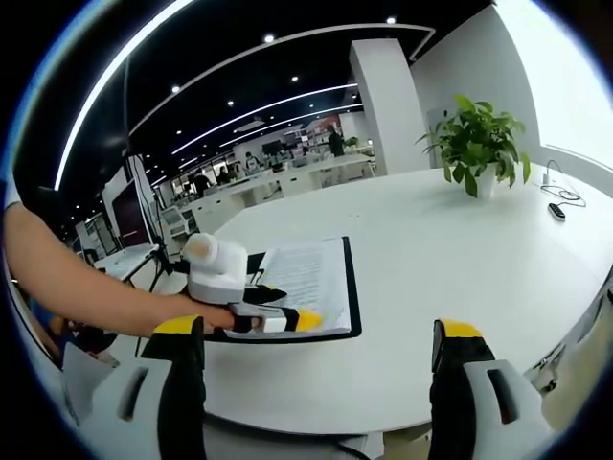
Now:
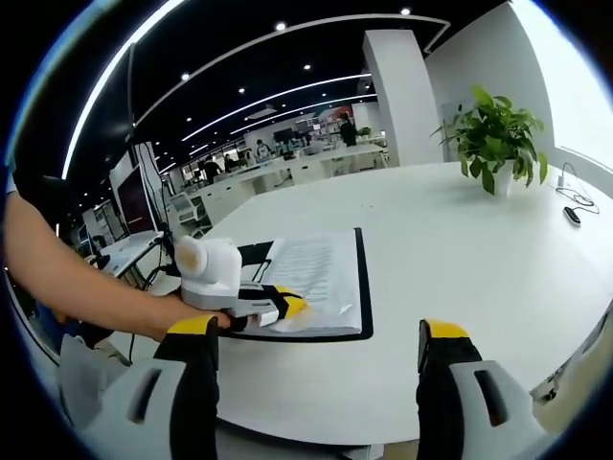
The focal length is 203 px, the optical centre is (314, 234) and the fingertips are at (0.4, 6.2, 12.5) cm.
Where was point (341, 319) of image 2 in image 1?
[331, 320]
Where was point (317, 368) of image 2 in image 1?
[311, 366]
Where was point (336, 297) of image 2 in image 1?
[326, 300]
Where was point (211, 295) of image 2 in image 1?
[218, 287]
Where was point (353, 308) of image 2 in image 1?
[342, 309]
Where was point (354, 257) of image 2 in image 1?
[342, 263]
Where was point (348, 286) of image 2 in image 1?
[337, 289]
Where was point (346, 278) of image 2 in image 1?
[335, 283]
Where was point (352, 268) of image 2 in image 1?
[341, 274]
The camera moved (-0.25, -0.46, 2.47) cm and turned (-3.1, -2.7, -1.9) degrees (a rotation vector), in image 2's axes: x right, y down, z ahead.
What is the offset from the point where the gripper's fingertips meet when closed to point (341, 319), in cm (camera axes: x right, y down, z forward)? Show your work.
In image 1: (331, 320)
Lens distortion: small
Corrected for the turn = (331, 320) rotated by (3.1, 2.7, 1.9) degrees = (338, 308)
Parallax in y = 308 - 319 = -11 px
Pixels from centre = 308 - 234 = 74 px
Depth = (focal length * move down - pixels from centre * move ahead) / parallax = (203 * (-0.46) - 74 * 2.47) / (-11) = (-93.38 - 182.78) / (-11) = -276.16 / (-11) = 25.1 cm
Right of the camera ~ 3.5 cm
Down from the camera ~ 11.4 cm
Offset = (right, down, depth) - fingertips = (3.5, 11.4, 25.1) - (0.4, 6.2, 12.5) = (3.1, 5.2, 12.6) cm
Between the fingers? no
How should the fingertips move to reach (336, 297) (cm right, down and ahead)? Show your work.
In image 1: (326, 300)
Lens distortion: small
Corrected for the turn = (326, 300) rotated by (3.1, 2.7, 1.9) degrees = (333, 289)
Parallax in y = 289 - 297 = -8 px, too small to triangulate
Estimated depth ~ 29.5 cm
Right of the camera ~ 3.3 cm
Down from the camera ~ 9.6 cm
Offset = (right, down, depth) - fingertips = (3.3, 9.6, 29.5) - (0.4, 6.2, 12.5) = (2.9, 3.4, 17.0) cm
Between the fingers? no
